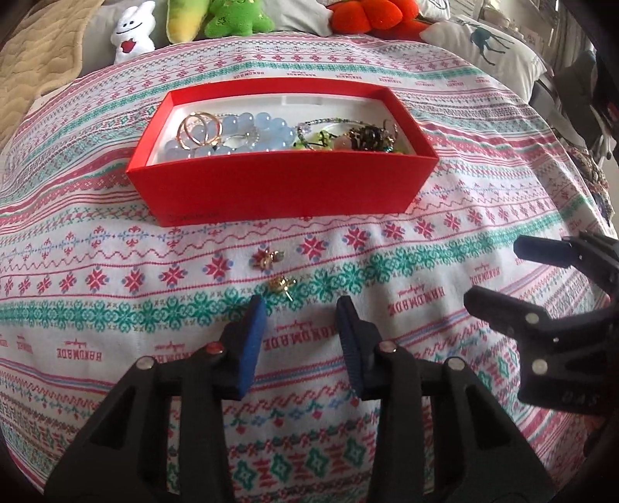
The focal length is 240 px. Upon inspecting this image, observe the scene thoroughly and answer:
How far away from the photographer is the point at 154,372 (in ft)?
0.198

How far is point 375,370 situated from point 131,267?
0.147m

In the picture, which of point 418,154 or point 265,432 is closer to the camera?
point 265,432

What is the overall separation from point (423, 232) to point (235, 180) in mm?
130

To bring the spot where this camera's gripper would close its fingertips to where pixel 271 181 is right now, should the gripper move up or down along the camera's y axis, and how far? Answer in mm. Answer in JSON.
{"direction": "up", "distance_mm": 68}

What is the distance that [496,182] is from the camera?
0.653ft

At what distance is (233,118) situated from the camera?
0.466 feet

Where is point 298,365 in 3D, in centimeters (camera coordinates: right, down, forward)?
(0.0, 6.1, 10.8)

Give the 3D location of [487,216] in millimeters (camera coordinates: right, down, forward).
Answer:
(168, -24, 164)

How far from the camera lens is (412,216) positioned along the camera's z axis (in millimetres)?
163

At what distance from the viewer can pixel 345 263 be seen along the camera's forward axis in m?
0.138

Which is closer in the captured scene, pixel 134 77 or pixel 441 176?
pixel 441 176

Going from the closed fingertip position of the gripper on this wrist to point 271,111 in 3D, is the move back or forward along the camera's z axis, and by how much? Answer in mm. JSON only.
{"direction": "forward", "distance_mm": 24}

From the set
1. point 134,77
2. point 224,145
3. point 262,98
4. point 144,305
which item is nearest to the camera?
point 144,305

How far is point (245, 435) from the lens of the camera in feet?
0.281

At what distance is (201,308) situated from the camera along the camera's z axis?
11.8 cm

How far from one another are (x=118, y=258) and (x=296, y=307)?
0.395 ft

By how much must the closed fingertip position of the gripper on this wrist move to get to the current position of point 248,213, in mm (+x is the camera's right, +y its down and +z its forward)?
(-32, -54, 17)

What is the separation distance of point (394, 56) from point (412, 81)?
0.081 metres

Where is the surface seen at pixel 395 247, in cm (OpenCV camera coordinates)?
(6.2, 0.2, 14.5)

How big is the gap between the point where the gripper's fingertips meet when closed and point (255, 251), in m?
0.040

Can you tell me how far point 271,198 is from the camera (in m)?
0.137

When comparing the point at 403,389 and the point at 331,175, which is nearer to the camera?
the point at 403,389

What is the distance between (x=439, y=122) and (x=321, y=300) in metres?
0.283

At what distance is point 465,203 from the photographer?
0.170 meters

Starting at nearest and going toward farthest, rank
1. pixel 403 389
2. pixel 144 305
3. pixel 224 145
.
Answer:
pixel 403 389, pixel 144 305, pixel 224 145

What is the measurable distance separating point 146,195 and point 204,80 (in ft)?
0.770
